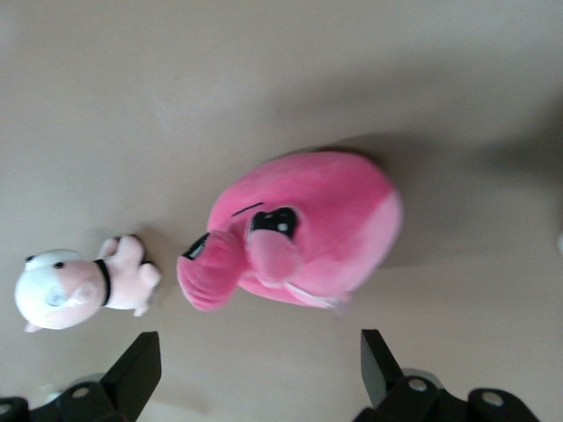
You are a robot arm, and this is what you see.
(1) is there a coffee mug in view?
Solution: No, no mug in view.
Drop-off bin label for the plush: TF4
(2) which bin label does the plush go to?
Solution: TF4
(3) How far from the toy seen at (299, 229) is the point at (408, 324) (inches)?
Solution: The distance from the point at (408, 324) to the toy seen at (299, 229) is 10.5 in.
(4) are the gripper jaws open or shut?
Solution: Open
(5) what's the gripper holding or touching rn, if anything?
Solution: The gripper isn't holding or touching anything.
